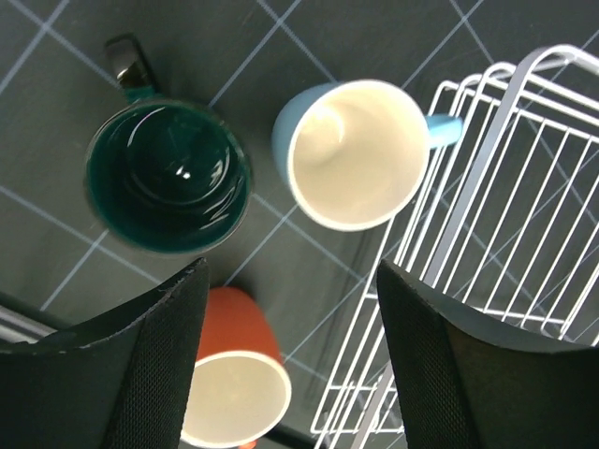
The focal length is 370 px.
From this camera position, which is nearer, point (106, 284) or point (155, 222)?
point (155, 222)

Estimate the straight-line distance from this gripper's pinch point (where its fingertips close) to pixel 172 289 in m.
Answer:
0.052

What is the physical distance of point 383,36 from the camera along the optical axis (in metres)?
0.282

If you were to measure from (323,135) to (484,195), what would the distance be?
17.9cm

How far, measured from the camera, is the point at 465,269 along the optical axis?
15.21 inches

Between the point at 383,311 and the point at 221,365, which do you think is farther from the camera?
the point at 221,365

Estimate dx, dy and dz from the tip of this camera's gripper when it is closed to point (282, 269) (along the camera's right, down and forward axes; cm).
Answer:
(-1.3, 2.1, 18.3)

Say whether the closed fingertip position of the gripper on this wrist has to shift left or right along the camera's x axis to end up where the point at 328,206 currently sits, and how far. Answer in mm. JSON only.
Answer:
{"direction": "right", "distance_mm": 21}

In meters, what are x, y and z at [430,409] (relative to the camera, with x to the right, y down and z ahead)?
(0.034, 0.047, 0.094)

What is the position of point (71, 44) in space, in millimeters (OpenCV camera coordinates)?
(-148, -118, 235)

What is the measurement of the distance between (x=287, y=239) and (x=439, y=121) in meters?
0.159

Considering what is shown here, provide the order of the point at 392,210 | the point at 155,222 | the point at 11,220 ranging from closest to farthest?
1. the point at 392,210
2. the point at 155,222
3. the point at 11,220

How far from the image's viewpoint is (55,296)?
0.290 meters

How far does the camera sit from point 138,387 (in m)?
0.084

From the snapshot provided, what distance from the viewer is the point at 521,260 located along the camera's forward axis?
40.2cm

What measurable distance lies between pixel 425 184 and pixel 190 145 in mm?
209

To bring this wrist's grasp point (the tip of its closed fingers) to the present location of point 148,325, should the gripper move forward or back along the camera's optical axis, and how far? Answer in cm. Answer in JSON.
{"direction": "back", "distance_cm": 5.9}

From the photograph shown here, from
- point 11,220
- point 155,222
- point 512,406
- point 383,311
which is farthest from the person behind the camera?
point 11,220

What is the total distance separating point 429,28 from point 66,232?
32.2cm

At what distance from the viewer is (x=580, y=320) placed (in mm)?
467

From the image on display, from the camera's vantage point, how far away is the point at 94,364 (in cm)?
6.6

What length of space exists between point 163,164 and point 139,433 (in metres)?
0.216

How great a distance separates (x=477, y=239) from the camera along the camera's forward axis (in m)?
0.376

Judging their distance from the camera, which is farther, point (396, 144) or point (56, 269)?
point (56, 269)

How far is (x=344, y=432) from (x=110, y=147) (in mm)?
393

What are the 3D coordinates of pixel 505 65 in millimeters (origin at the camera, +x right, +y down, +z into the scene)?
(130, -102, 230)

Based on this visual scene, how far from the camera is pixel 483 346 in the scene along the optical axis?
6.8 centimetres
